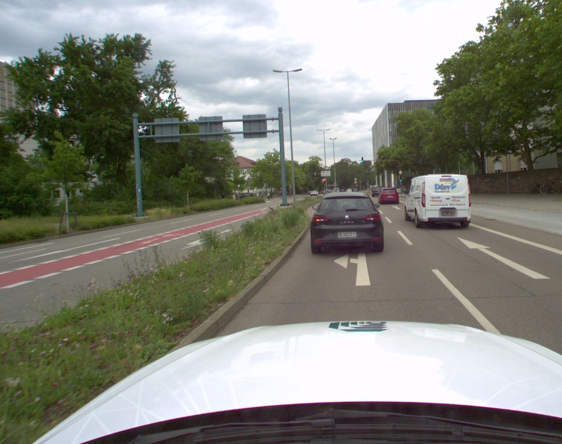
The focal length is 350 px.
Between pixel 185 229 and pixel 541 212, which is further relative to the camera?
pixel 185 229

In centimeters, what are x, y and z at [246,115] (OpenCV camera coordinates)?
(-239, -799, 2716)

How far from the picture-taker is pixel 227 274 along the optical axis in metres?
6.20

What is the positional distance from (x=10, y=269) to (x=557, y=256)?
13.7 m

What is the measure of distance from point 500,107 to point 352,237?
22.3 metres

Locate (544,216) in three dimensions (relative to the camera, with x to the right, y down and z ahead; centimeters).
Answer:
(1145, -12, 1344)

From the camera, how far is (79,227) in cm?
2276

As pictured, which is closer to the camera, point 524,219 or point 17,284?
point 17,284

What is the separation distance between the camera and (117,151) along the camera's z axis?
4111 centimetres

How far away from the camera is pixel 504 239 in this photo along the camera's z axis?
350 inches

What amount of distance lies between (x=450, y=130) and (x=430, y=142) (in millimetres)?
5422

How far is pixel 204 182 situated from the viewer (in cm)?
6395

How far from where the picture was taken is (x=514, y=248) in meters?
7.55

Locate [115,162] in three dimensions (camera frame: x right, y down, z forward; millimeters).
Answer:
(-18021, -6843, 44176)

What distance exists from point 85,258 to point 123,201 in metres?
27.5

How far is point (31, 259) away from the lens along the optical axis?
13056 millimetres

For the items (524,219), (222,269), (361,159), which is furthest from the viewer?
(361,159)

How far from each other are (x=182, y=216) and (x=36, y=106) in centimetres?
1833

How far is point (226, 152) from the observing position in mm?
56953

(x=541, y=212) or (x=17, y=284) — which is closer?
(x=17, y=284)

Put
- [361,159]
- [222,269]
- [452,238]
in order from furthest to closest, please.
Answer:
1. [361,159]
2. [452,238]
3. [222,269]

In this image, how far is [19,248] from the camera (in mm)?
17161

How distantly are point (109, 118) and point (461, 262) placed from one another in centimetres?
3588
